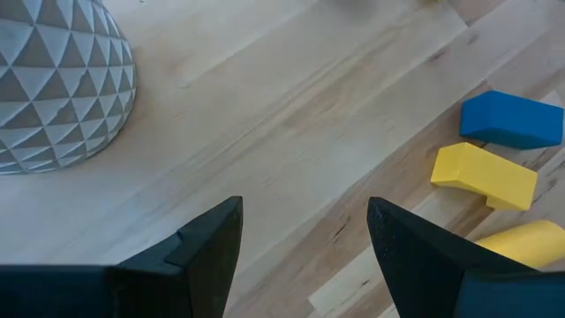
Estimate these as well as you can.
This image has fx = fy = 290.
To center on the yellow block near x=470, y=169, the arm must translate right.
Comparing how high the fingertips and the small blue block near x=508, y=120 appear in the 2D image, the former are lower.
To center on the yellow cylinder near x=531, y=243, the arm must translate right.
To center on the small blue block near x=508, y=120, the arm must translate right.
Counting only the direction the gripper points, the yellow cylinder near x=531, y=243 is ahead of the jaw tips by 7.3cm.
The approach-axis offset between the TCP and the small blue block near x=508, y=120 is 10.8cm.
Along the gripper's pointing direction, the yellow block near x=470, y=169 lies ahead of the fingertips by 8.9cm.
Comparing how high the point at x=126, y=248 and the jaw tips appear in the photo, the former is lower.
